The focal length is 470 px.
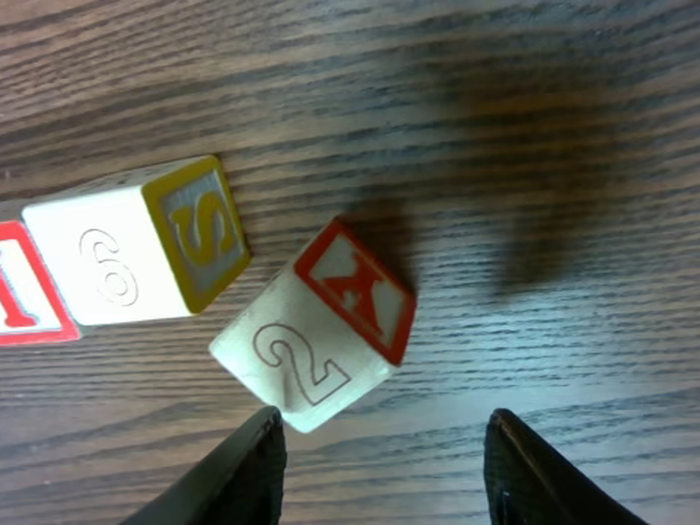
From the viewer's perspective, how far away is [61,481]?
0.20m

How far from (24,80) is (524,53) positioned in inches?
4.75

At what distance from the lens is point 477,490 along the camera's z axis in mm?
140

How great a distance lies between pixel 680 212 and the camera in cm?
9.4

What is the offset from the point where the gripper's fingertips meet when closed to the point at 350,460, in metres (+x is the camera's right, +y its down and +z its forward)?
(-0.006, 0.028, 0.054)

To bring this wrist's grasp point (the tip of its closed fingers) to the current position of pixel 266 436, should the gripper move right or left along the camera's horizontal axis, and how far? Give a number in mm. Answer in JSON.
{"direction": "left", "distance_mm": 21}

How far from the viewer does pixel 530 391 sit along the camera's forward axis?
12.1 cm

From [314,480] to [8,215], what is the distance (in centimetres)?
11.5

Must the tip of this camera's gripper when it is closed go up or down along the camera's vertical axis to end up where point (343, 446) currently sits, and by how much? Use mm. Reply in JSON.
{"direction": "down", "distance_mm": 23}

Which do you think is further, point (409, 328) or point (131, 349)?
point (131, 349)

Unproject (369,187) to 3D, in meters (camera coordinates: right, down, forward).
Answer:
(0.005, -0.017, 0.110)

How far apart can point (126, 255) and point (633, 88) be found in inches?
4.17

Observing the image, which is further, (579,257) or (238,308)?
(238,308)

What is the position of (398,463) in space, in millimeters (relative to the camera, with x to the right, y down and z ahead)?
(15, 61, 144)

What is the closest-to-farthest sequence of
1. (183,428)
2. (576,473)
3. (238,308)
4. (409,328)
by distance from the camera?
(576,473), (409,328), (238,308), (183,428)

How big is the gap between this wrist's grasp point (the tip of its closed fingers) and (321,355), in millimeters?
20

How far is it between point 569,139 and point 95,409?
172 millimetres

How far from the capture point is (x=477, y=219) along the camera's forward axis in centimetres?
10.6

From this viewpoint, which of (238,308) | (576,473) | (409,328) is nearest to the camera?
(576,473)

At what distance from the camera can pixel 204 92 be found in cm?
11.2

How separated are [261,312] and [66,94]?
79mm

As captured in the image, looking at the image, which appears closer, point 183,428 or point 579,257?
point 579,257

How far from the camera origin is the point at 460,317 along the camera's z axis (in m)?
0.12

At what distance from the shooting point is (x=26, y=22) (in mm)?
116

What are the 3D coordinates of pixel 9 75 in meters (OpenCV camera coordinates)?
(-0.085, -0.047, 0.124)

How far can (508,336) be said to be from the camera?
116 mm

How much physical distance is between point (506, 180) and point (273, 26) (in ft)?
0.20
